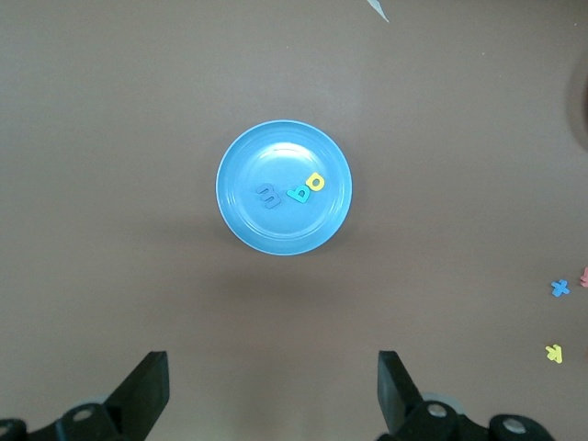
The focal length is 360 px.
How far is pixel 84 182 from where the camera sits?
52.9 cm

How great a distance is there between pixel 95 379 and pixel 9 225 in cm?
28.2

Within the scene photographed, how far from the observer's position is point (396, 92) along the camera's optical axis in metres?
0.52

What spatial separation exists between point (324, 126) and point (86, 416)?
1.586 ft

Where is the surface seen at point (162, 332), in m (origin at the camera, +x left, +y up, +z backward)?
(0.220, -0.176, -0.579)

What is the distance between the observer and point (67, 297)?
1.840ft

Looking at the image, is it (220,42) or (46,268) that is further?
(46,268)

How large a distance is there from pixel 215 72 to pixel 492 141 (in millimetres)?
429

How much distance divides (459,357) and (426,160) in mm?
346

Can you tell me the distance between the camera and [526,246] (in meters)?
0.58

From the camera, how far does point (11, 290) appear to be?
0.55 metres

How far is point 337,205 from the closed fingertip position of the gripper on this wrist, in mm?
391

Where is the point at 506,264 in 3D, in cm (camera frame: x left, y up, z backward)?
(-34.6, -6.5, -58.2)

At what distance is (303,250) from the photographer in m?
0.54

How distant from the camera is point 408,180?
54.9 centimetres

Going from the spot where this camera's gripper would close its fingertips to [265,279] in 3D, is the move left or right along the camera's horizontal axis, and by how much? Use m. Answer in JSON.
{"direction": "left", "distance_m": 0.039}

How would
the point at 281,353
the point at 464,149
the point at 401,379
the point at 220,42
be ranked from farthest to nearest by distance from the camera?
the point at 281,353 > the point at 464,149 > the point at 220,42 > the point at 401,379

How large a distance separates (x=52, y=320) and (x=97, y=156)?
27.6 cm

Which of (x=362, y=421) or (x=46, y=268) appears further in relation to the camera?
(x=362, y=421)

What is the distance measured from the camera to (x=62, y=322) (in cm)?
56.8

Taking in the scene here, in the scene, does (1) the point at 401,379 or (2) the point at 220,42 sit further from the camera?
(2) the point at 220,42

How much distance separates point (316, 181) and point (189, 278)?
0.25 m

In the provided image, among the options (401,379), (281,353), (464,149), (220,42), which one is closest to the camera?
(401,379)

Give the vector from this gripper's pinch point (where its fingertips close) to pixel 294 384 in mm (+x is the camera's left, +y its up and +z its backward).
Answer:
(-6, -211, -442)

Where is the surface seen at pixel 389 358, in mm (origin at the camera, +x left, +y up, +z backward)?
(-36, -53, -139)

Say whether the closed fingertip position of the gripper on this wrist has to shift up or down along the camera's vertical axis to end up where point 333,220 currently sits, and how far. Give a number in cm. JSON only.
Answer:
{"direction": "up", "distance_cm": 6.8}

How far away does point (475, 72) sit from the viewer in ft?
1.72
